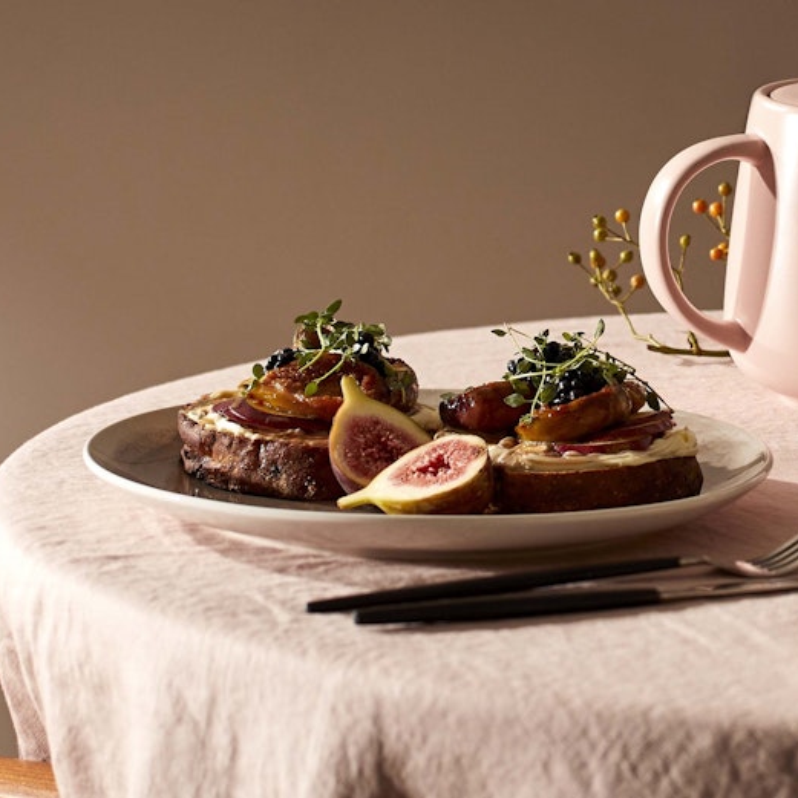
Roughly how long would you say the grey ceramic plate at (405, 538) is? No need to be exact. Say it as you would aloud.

one foot

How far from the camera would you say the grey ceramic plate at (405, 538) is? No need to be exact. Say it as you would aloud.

four feet

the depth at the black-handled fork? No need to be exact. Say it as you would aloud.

four feet

